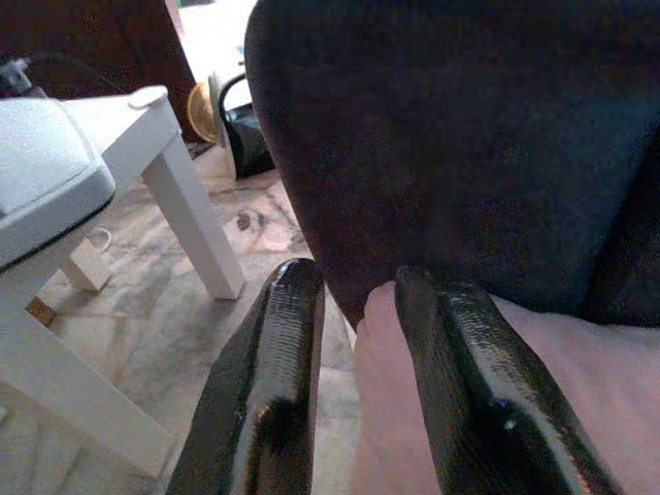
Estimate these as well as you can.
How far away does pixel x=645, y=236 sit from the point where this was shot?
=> about 0.254 m
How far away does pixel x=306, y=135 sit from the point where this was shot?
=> about 0.272 m
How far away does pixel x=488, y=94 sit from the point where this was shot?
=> about 0.220 m
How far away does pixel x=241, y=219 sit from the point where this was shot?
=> about 0.914 m
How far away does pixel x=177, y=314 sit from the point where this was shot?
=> about 0.788 m
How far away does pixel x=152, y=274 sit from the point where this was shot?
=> about 0.859 m
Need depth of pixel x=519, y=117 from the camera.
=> about 0.227 m
